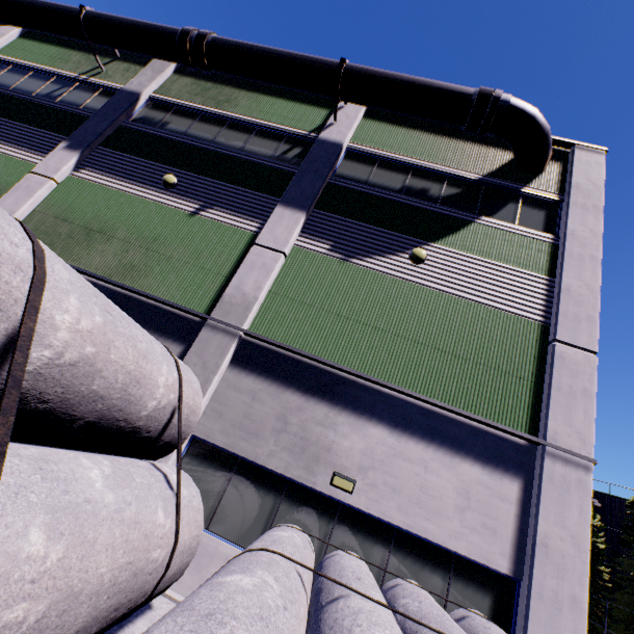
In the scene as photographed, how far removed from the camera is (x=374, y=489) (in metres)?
6.70

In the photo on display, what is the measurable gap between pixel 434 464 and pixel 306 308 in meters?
4.62

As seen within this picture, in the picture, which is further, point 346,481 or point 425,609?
point 346,481

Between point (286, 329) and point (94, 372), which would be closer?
point (94, 372)

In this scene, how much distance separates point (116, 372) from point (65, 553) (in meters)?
1.82

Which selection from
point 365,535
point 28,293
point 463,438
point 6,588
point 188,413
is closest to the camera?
point 6,588

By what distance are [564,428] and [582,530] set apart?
72.8 inches

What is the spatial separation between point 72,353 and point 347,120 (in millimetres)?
11593

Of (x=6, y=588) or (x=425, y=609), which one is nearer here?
(x=6, y=588)

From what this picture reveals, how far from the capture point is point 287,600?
106 inches

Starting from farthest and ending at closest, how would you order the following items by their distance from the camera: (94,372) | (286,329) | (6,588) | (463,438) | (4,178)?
(4,178) > (286,329) > (463,438) > (94,372) > (6,588)

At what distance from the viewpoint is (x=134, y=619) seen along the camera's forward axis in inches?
192

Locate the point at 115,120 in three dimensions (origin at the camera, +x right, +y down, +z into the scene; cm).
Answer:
(-713, -698, 1197)

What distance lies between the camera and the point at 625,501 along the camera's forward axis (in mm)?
31585

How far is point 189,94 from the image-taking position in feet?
42.3

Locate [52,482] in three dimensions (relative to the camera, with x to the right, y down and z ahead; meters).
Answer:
(-2.30, 1.44, 2.90)

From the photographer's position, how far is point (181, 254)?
31.1ft

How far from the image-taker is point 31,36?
49.3ft

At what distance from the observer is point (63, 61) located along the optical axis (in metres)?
14.1

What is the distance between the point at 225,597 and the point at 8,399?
6.73ft

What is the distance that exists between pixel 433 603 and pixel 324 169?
34.8ft

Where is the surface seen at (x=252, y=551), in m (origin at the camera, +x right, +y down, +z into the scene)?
(-0.71, 2.56, 3.61)

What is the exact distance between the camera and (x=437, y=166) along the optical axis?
35.5ft
